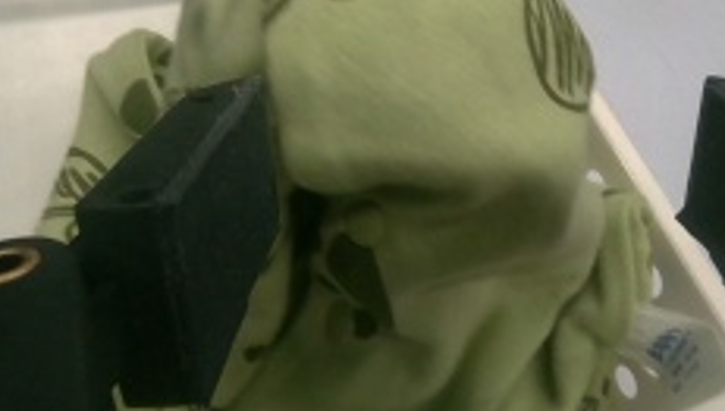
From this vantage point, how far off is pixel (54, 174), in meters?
approximately 0.237 m
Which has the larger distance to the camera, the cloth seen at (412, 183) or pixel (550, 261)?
pixel (550, 261)
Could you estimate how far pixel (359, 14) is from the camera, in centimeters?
approximately 10.9 cm
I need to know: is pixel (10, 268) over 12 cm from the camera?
no
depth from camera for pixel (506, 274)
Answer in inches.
approximately 5.3 in
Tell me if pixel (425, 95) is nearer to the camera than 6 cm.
no
